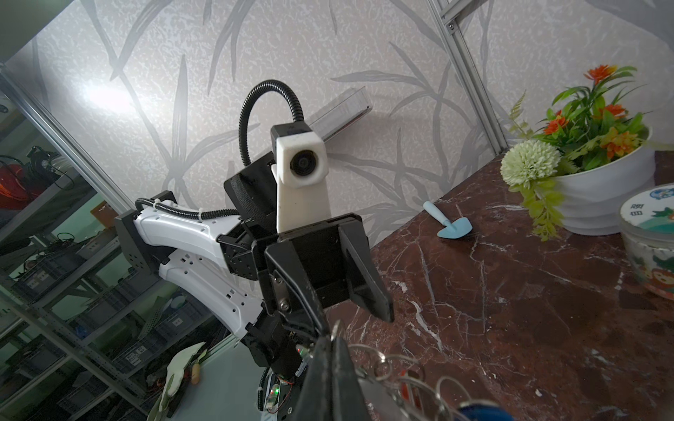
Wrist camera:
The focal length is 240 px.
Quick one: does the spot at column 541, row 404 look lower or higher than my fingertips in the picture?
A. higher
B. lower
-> B
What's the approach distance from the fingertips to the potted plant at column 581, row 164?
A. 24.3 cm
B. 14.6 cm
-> A
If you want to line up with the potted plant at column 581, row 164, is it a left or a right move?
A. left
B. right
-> B
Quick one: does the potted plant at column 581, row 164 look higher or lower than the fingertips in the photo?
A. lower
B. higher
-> B
